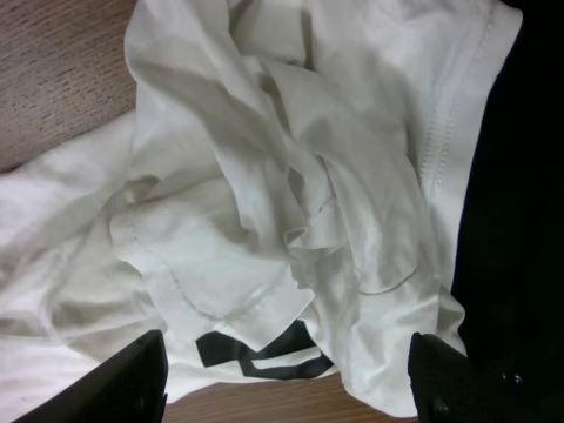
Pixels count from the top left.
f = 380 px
Prompt: How far are the spot at pixel (x=396, y=107) and the spot at pixel (x=427, y=389) from each other? [cm] Roughly is fine.
Response: roughly 12 cm

Prompt: Compare the spot at pixel (x=153, y=168) with the spot at pixel (x=427, y=389): which one is closer to the camera?
Response: the spot at pixel (x=427, y=389)

Prompt: Where along the depth axis is the spot at pixel (x=396, y=107), counting from the camera? [cm] Roughly is fine.
Response: roughly 16 cm

Prompt: Does the spot at pixel (x=13, y=75) lie beyond 10 cm of the camera? Return a boolean.
Response: true

